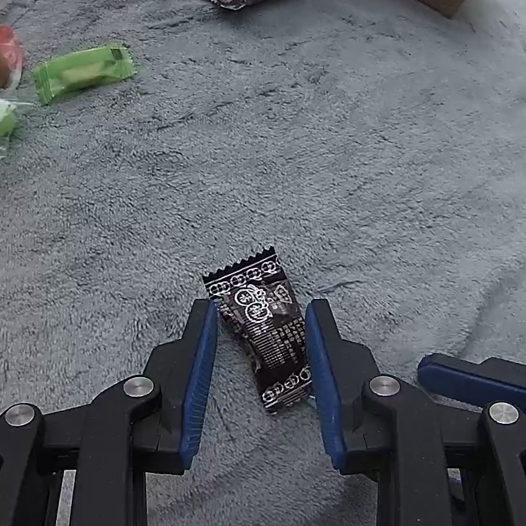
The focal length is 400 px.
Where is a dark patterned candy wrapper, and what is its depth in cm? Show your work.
Location: (252, 294)
Endpoints: (236, 262), (301, 399)
Span in pixels = sqrt((301 - 236)^2 + (399 - 262)^2) = 152 px
Physical span: about 5.0 cm
Distance = focal length * physical span / span in pixels = 400 * 5.0 / 152 = 13.2 cm
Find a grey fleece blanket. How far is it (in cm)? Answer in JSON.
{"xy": [482, 183], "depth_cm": 18.3}
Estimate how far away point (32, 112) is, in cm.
14.7
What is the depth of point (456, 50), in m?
0.24
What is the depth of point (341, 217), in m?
0.15
